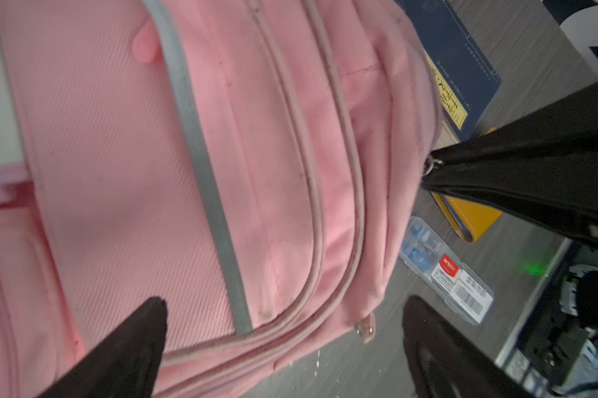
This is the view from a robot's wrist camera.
tool-frame planar fingertip move to the bag near [223, 89] = Left: 2.8 cm / up: 5.8 cm.
L/R of the grey reflective strip near [176, 50] w.r.t. gripper = Left.
the blue book horizontal offset from tool tip = Right: 21.7 cm.
the blue book forward separation from fingertips along the approach axis = 24.2 cm.
